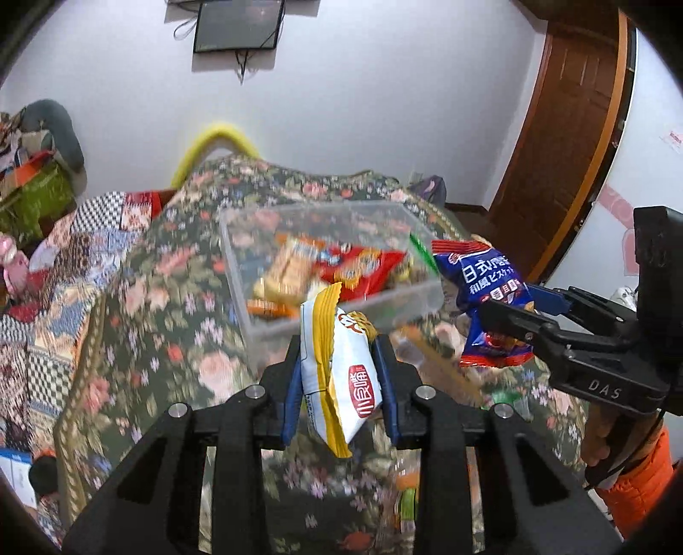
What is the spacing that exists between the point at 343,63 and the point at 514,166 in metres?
1.544

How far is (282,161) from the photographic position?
1336 mm

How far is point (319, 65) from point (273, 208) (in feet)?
3.995

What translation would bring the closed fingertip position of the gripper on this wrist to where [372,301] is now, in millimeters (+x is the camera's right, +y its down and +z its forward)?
(26, -13, 88)

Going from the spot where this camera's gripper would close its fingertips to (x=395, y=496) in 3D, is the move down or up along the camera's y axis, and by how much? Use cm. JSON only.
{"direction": "down", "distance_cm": 14.3}

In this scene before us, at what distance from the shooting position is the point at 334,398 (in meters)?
0.084

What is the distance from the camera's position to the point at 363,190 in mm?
616

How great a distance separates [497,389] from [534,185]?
1.991 metres

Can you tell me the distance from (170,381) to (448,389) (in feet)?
0.866

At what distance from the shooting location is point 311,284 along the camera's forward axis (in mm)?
258

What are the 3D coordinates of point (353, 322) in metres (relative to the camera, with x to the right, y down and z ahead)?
(0.005, 0.019, 0.108)

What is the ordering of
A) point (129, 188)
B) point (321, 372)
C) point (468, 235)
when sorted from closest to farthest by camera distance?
point (321, 372)
point (468, 235)
point (129, 188)

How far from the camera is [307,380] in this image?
0.092 meters

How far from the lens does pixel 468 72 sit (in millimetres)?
1175

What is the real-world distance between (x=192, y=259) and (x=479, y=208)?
7.758 ft

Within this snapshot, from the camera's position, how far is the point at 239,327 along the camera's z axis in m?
0.250

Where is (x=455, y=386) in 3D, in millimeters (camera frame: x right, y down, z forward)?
(113, 111, 229)

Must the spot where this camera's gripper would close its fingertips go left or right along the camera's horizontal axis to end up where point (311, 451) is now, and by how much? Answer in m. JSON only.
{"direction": "left", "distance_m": 0.025}

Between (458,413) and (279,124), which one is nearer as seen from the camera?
(458,413)

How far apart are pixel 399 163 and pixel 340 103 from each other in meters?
0.580

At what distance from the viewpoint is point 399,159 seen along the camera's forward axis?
5.115 ft

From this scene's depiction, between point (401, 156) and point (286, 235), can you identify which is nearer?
point (286, 235)

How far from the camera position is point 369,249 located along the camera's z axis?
29.6 cm

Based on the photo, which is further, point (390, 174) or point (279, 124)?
point (390, 174)

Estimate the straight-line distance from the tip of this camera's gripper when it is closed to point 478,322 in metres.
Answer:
0.085

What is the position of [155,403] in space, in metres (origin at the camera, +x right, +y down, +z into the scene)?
(-0.169, 0.115, 0.172)

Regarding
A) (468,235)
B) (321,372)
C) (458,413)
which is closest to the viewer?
(458,413)
